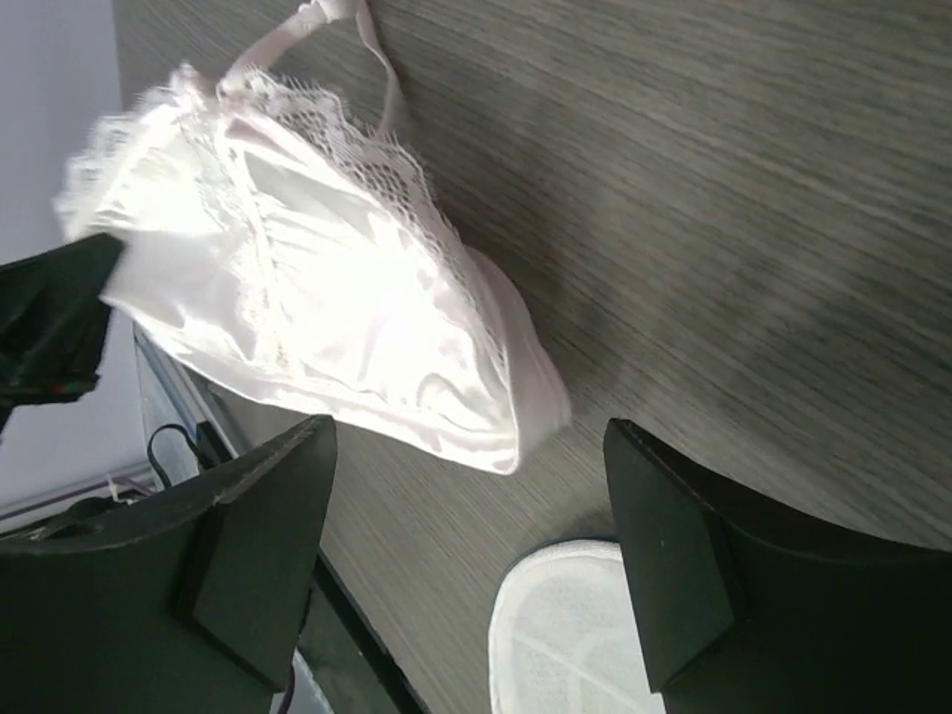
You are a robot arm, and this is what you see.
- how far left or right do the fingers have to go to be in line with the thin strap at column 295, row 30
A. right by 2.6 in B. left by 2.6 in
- B.
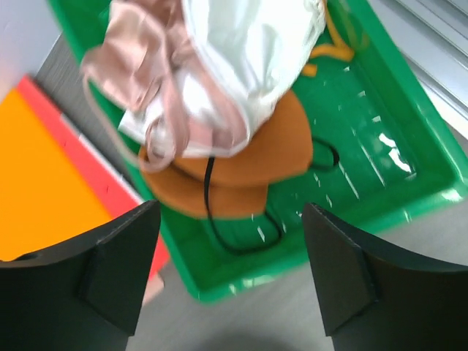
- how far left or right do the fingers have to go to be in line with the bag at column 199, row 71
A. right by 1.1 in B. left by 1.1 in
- B.
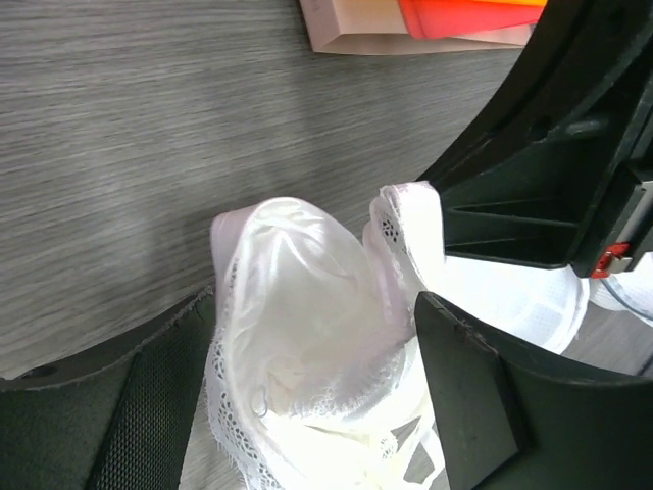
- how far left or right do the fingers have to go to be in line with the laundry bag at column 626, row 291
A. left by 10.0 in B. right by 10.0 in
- B.
